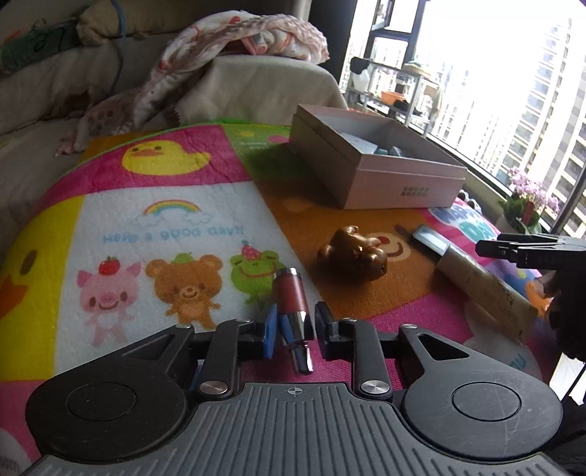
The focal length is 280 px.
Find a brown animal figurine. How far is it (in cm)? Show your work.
Location: (353, 253)
Edges: (331, 239), (387, 269)
Apparent size = √((387 - 331)² + (269 - 239)²) = 64 px
Physical size ≈ 5.0 cm
Depth = focal length × physical size / apparent size = 280 × 5.0 / 64 = 21.9 cm
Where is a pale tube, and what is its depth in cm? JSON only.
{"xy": [475, 282], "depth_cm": 21.4}
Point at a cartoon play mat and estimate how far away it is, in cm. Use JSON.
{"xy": [175, 205], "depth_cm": 24.6}
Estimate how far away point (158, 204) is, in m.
0.241
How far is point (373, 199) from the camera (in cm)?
29.9
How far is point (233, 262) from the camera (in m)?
0.209
